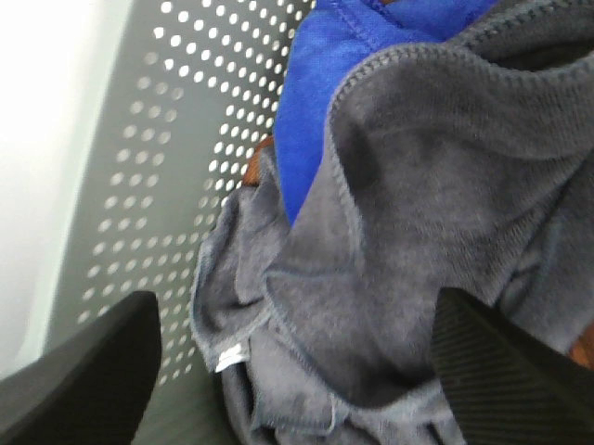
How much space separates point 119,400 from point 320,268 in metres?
0.079

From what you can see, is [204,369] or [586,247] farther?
[204,369]

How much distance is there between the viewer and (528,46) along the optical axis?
0.152m

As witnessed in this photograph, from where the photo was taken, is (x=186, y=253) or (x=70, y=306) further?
(x=186, y=253)

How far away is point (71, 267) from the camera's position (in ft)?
0.617

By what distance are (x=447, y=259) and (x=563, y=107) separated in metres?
0.074

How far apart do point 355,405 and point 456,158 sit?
4.14 inches

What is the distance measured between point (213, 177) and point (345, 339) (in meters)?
0.108

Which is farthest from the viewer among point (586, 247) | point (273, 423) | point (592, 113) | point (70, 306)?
point (273, 423)

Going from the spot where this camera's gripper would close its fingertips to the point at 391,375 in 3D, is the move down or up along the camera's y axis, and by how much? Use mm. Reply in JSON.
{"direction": "down", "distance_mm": 43}

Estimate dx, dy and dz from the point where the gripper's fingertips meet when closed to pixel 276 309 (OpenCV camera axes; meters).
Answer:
(-0.009, 0.017, 0.087)

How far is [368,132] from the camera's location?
7.17 inches

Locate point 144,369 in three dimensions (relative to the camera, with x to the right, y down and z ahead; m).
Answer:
(-0.035, 0.039, 0.108)

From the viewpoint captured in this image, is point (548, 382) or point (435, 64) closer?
point (548, 382)

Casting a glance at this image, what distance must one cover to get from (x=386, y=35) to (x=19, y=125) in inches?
6.03

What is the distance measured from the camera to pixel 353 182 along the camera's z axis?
0.617ft

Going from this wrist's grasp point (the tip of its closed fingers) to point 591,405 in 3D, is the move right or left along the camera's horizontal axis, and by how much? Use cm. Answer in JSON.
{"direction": "right", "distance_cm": 4.4}

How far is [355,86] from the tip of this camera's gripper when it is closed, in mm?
87

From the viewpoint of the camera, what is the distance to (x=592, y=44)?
0.146 metres

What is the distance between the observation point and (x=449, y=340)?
0.361 feet

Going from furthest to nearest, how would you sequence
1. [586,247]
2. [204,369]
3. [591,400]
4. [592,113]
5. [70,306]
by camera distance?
[204,369]
[70,306]
[586,247]
[592,113]
[591,400]

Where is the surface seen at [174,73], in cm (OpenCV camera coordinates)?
(-5.2, -5.5, 19.8)

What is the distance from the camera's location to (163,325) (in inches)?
9.72

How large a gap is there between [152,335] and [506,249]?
0.133 metres

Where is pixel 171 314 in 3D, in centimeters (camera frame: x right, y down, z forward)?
(-6.7, 6.1, 25.0)

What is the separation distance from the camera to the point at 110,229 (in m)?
0.199

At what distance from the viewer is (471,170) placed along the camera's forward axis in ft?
0.580
